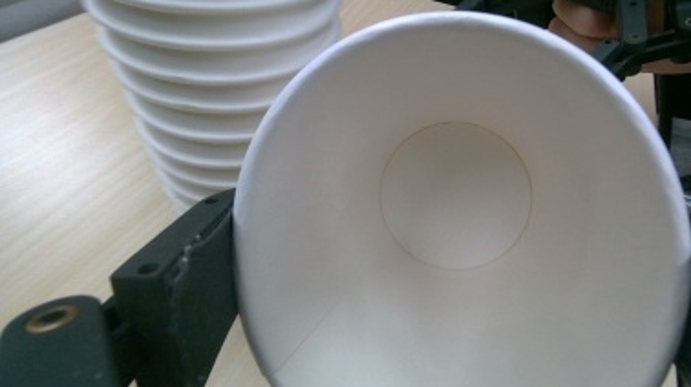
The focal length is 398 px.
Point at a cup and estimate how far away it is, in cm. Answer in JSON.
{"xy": [458, 179], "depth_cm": 10.1}
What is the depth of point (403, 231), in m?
0.10
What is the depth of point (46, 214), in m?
0.25
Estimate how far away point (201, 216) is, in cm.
7.6
